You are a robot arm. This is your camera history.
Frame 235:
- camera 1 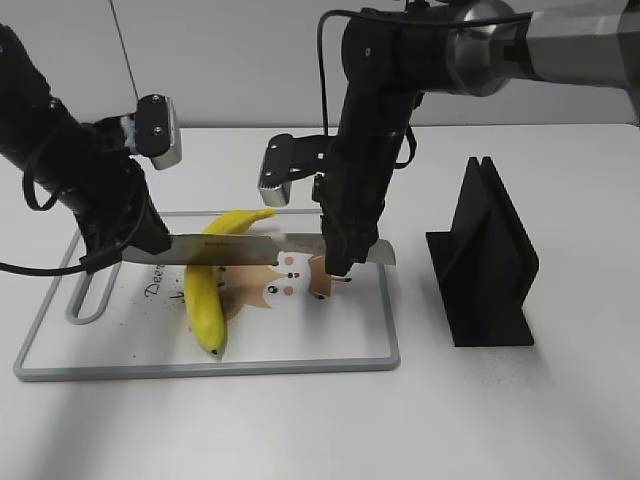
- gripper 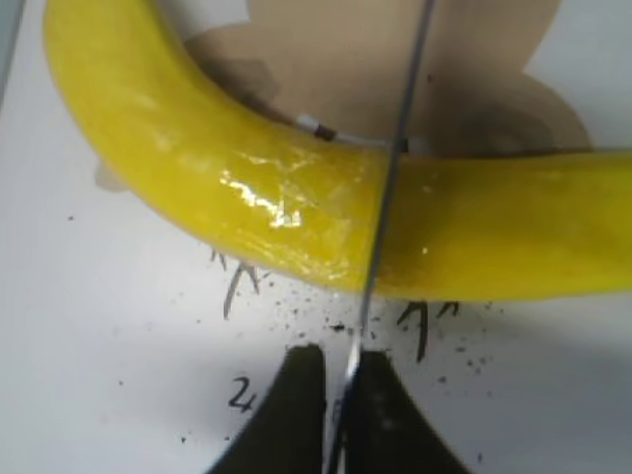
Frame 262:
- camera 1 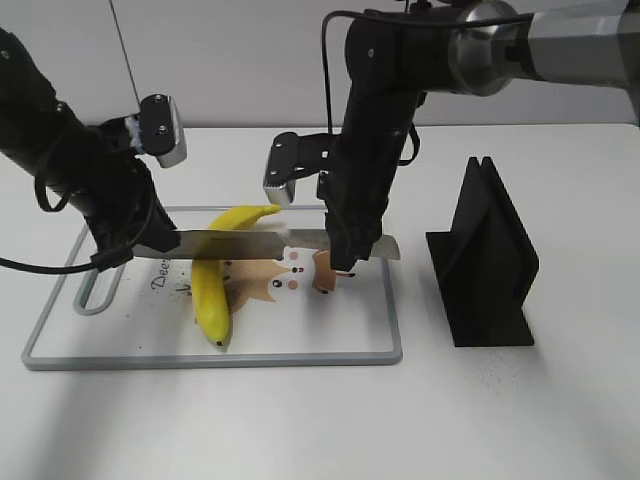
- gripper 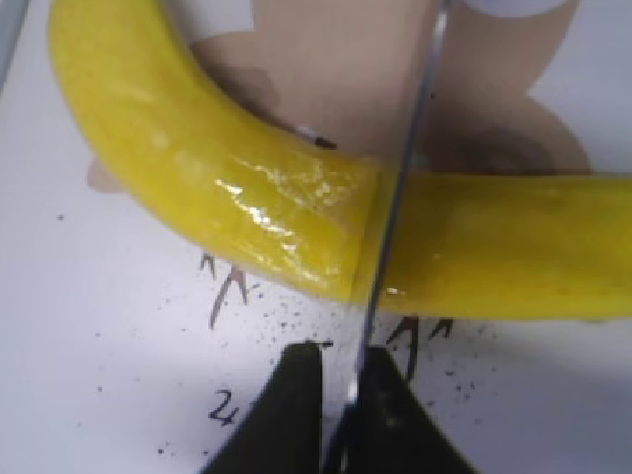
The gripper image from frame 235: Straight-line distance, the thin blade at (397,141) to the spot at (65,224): 4 inches.
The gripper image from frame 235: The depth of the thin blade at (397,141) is 6 inches.
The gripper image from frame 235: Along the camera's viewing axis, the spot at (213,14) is 7 inches out.
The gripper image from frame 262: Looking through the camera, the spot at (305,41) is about 7 inches away.
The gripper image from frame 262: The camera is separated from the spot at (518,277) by 5 inches.
